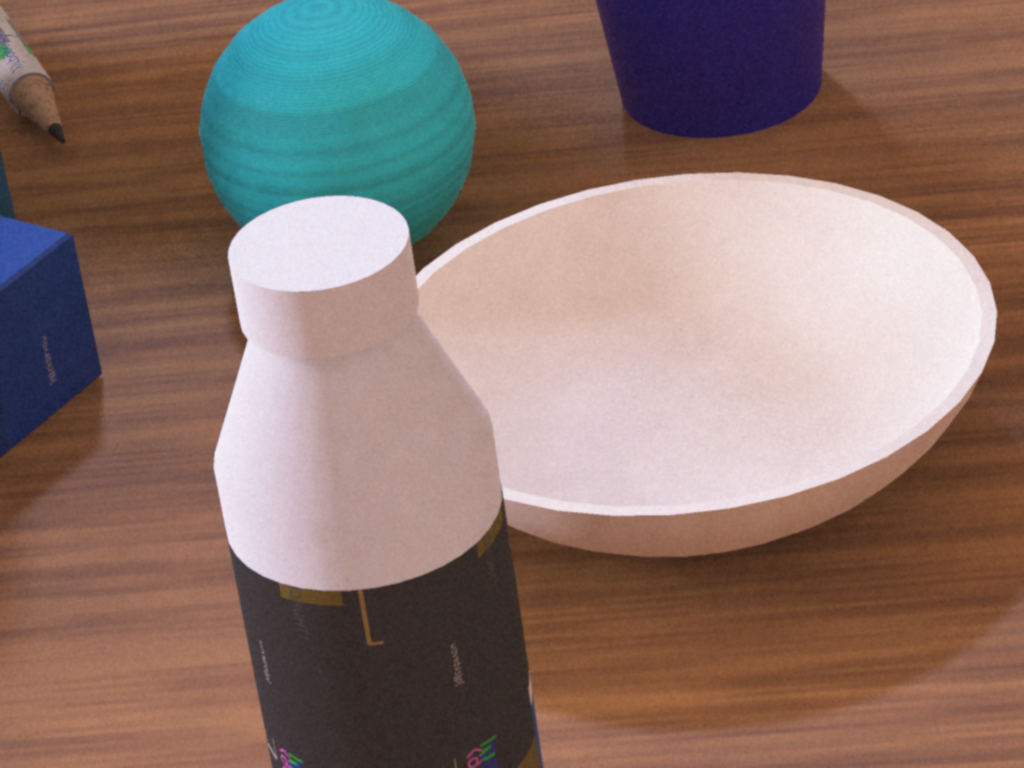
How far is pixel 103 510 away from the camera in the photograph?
817mm

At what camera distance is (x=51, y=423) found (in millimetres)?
848

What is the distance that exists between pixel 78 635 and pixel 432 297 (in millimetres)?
106

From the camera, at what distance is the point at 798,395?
2.672 ft

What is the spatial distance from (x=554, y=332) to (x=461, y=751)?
18.1cm

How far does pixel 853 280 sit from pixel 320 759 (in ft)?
0.68

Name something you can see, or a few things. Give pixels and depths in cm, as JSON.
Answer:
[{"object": "bowl", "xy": [708, 355], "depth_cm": 83.2}, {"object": "ball", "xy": [338, 112], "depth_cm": 84.8}]

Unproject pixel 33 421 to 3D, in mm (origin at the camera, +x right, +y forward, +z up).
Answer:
(-104, 844, -8)

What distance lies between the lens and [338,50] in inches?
33.54

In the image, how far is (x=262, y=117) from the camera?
33.54 inches

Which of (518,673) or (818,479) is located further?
(818,479)

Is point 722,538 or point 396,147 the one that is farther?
point 396,147

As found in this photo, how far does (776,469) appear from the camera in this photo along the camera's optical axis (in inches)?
31.21

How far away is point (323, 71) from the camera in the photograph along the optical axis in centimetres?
85.0

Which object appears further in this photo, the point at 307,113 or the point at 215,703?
the point at 307,113

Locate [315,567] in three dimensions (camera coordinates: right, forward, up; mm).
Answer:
(-33, 645, -31)

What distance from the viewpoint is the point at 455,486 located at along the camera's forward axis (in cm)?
64.4

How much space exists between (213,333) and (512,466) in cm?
10.1
